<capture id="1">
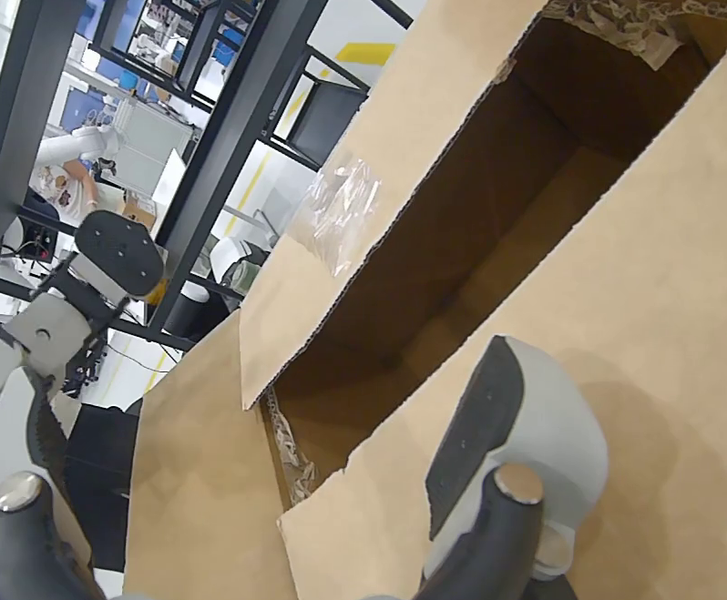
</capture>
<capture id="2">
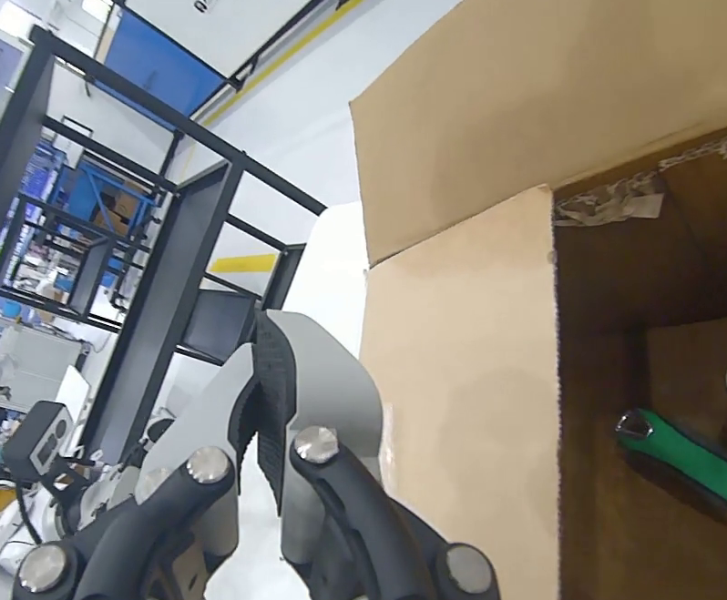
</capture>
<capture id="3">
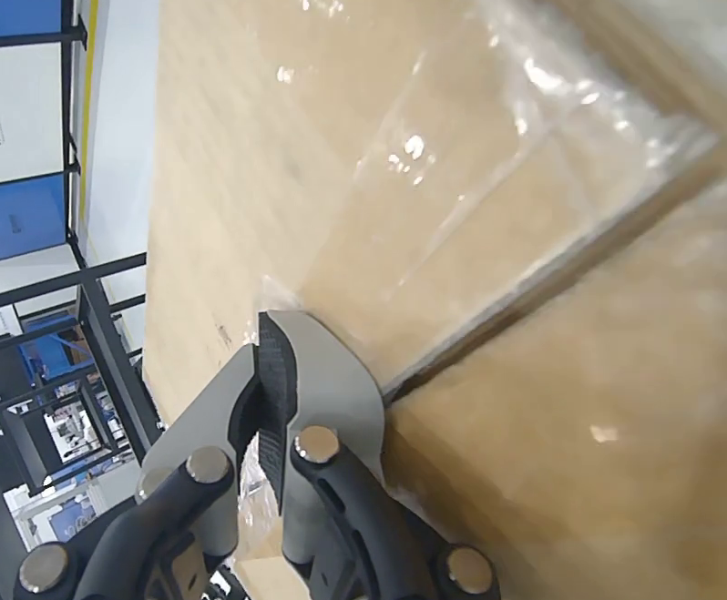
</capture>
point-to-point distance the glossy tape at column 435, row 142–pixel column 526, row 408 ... 4.5 centimeters.
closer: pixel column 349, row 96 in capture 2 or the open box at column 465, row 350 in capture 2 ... The open box at column 465, row 350 in capture 2.
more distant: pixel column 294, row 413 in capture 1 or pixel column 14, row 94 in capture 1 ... Pixel column 14, row 94 in capture 1.
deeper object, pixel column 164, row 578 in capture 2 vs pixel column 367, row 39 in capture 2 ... Pixel column 367, row 39 in capture 2.
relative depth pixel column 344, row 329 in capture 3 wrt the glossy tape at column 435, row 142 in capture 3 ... 3.0 centimeters.
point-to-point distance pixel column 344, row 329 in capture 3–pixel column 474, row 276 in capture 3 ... 3.7 centimeters.
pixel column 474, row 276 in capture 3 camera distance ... 7.5 centimeters.
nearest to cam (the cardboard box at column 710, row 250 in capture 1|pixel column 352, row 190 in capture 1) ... The cardboard box at column 710, row 250 in capture 1.
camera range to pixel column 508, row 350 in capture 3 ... 7.5 centimeters.
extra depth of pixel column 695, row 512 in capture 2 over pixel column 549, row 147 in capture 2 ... 5.0 centimeters.
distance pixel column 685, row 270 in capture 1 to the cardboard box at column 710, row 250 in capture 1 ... 0.7 centimeters.
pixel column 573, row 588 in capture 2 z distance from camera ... 29.2 centimeters.
